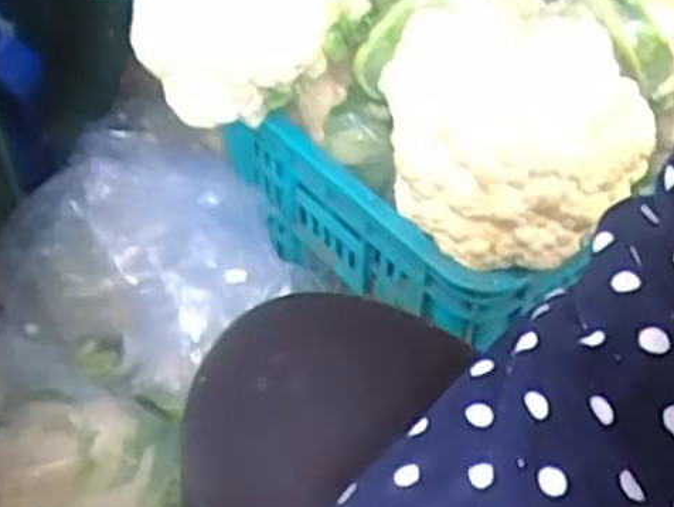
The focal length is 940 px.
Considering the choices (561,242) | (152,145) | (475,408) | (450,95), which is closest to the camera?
(475,408)

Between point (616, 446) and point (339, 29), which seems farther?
point (339, 29)

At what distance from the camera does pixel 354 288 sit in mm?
792

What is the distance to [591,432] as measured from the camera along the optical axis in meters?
0.282

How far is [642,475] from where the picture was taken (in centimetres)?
27.1

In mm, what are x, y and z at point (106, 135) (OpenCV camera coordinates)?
(-202, -105, 852)

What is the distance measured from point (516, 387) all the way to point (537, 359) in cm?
1.2

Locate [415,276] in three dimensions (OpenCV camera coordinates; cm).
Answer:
(5.7, 1.7, 67.9)

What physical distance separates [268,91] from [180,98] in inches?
2.80

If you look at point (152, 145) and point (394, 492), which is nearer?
point (394, 492)

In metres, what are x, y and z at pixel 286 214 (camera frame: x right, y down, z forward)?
(-0.045, -0.036, 0.864)

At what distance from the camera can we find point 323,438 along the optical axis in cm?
36.6

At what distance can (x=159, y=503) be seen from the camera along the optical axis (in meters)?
0.730

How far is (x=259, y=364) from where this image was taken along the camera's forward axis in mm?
372

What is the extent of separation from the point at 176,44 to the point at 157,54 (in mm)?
16

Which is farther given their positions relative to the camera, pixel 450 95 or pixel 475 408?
pixel 450 95

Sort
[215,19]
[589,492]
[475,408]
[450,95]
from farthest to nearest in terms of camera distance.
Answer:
[215,19], [450,95], [475,408], [589,492]

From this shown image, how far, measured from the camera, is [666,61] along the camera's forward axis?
28.03 inches

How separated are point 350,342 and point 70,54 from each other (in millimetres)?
1039

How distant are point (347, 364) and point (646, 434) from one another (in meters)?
0.125

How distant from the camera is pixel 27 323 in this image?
81.5cm

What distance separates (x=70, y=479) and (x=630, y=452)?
1.680 ft

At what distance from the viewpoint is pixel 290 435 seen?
1.190 ft
